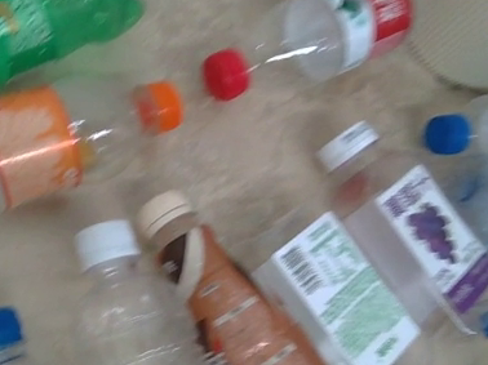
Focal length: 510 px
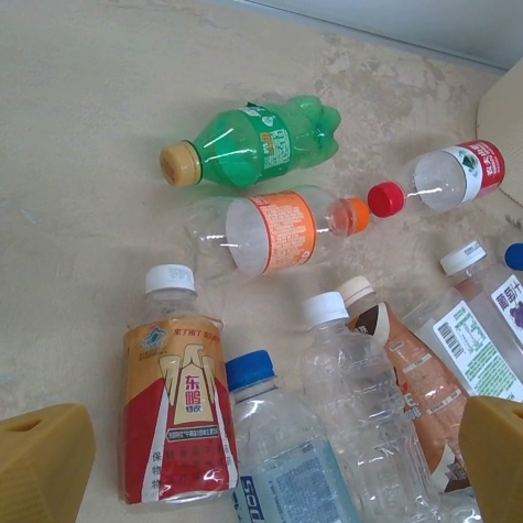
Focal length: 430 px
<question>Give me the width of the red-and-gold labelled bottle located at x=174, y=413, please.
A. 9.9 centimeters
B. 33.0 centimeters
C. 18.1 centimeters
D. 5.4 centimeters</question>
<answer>D</answer>
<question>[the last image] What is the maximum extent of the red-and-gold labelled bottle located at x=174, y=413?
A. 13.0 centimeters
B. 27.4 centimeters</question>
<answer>A</answer>
